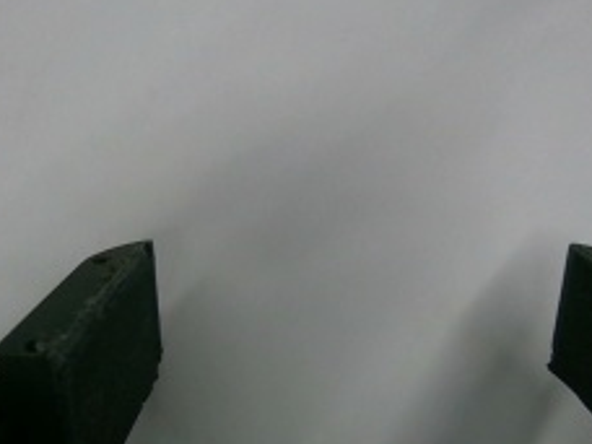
What is the depth value of pixel [209, 110]? A rough figure will do. Tell me briefly.
Along the camera's viewing axis, pixel [209, 110] is 13 centimeters out.
Pixel [209, 110] from pixel [6, 164], distance? A rough figure will do. Tell me briefly.
Pixel [209, 110] and pixel [6, 164] sit about 4 centimeters from each other.
distance from camera to pixel [170, 92]? A rough figure will do. Tell me briefly.
Pixel [170, 92] has a depth from the camera of 13 centimeters.
How far are pixel [427, 107] and pixel [123, 76] from each other? A rough figure will do. Tell me briefly.
The actual distance between pixel [427, 107] and pixel [123, 76] is close to 7 centimeters.
